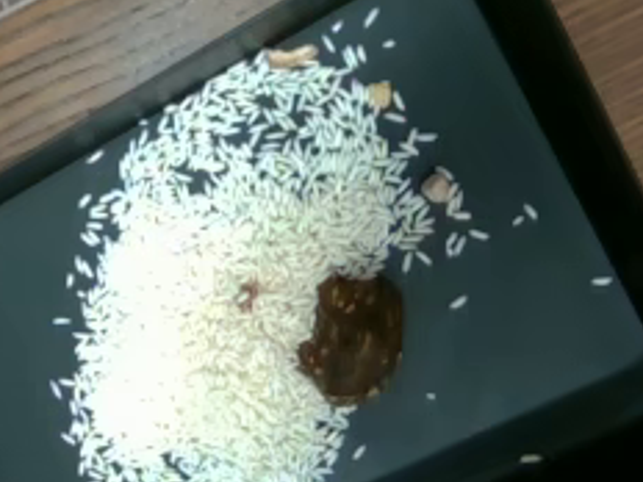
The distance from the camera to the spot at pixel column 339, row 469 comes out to 0.324 m.
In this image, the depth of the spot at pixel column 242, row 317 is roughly 0.309 m.
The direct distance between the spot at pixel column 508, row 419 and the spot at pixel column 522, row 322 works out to 0.035 m.
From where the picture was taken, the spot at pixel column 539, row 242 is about 0.306 m away.
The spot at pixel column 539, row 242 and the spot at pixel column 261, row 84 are 0.103 m apart.
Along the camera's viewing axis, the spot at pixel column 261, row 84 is 0.291 m out.
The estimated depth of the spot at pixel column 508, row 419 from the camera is 0.321 m.
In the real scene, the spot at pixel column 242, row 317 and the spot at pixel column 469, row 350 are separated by 0.077 m, point to point.
